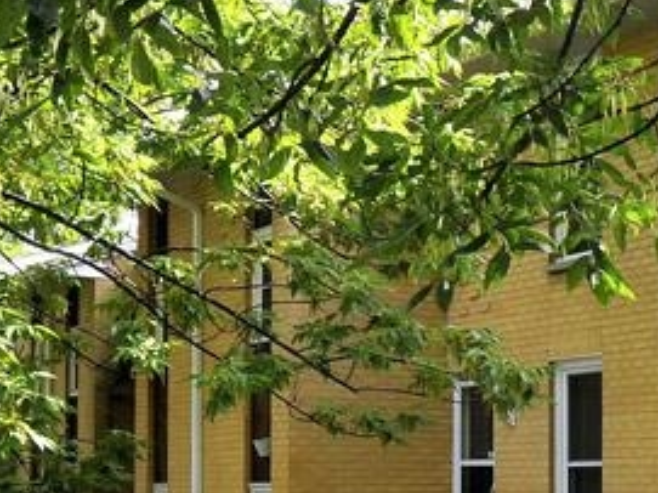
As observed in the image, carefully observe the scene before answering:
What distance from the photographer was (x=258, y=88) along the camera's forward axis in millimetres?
5747

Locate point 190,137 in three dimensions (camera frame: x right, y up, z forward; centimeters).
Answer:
(-72, 57, 858)

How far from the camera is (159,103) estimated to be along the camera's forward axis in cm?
977

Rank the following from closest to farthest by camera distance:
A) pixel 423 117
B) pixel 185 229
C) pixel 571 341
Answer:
pixel 423 117 < pixel 571 341 < pixel 185 229

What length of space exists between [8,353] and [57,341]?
106cm

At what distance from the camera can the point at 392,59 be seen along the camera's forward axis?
7.36 meters

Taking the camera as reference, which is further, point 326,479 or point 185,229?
point 185,229

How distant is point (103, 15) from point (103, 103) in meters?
5.20

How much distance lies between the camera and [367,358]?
838cm

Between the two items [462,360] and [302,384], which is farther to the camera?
[302,384]

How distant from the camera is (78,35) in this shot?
4181mm

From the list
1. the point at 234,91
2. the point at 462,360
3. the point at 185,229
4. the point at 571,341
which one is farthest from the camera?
the point at 185,229

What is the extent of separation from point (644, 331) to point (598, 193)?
20.9 feet

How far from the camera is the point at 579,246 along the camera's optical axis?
566cm

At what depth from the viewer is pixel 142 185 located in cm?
1001

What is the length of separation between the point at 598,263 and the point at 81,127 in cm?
440

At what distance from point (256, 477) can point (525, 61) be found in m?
11.3

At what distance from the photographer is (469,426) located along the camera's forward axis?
49.7 ft

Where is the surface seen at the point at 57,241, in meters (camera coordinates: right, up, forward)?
(-1.76, 0.03, 10.69)

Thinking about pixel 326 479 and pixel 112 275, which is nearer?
pixel 112 275

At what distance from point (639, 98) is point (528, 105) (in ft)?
4.90

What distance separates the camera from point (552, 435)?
1347 cm

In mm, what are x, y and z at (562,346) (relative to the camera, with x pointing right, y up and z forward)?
(1944, -829, 13303)
